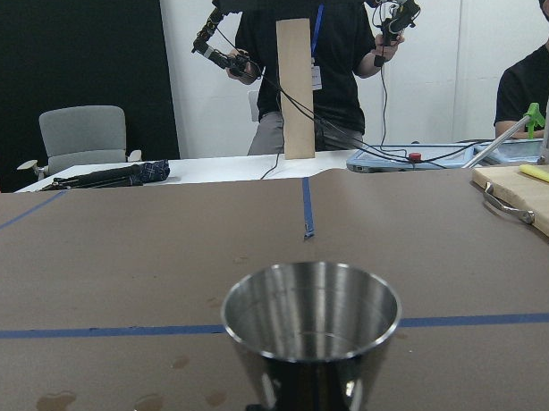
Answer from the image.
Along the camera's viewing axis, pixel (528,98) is 1477 millimeters out.
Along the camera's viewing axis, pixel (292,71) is 1195 millimeters out.
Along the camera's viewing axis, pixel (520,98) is 1491 millimeters out.
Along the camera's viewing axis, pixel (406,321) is 295 millimeters out.
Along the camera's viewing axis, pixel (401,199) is 540 millimeters out.
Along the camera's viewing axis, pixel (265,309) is 139 millimeters out.
